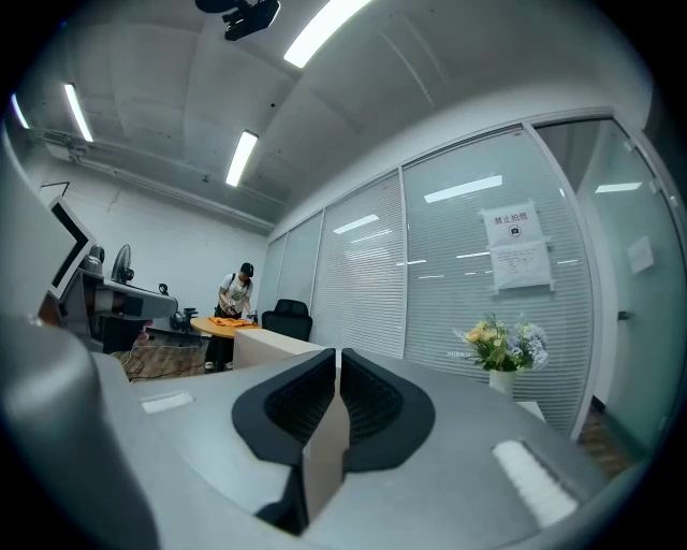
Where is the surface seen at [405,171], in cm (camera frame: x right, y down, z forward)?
(54.5, -85.0, 122.2)

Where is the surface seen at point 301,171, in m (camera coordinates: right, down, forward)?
(-0.774, -1.875, 2.764)

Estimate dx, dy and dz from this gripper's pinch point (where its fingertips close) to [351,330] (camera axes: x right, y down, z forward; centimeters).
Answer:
(8.5, 43.6, 116.5)

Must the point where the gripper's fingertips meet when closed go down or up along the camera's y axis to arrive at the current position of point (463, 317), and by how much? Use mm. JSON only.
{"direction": "down", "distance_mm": 203}

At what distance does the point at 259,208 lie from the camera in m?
3.405

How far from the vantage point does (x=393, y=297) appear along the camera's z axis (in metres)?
1.077

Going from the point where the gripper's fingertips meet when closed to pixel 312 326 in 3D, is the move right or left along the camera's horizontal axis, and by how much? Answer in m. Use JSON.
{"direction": "left", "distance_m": 0.298}

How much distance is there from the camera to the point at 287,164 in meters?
2.620

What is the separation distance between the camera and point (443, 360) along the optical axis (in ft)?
2.468

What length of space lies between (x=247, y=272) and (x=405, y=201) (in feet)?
6.423

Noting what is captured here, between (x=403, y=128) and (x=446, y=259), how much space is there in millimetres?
1491

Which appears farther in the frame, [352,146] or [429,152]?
[352,146]

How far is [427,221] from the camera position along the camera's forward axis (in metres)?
1.005

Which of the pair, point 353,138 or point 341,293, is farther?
point 353,138

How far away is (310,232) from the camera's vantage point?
7.033 ft

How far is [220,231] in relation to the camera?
2.949 metres

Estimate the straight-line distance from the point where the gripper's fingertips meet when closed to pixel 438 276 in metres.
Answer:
0.980

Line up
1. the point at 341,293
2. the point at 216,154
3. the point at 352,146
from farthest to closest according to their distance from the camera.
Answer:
1. the point at 216,154
2. the point at 352,146
3. the point at 341,293

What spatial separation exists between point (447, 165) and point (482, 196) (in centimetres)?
38.1

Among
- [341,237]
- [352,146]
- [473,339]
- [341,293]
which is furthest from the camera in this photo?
[352,146]

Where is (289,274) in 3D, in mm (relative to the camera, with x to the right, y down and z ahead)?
(-773, 65, 2323)

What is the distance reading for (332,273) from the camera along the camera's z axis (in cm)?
161.8

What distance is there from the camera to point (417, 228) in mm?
1056

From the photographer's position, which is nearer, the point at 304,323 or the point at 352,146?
the point at 304,323

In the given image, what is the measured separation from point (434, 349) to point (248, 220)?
11.995ft

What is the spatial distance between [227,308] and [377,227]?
2.109m

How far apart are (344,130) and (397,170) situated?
1.401 meters
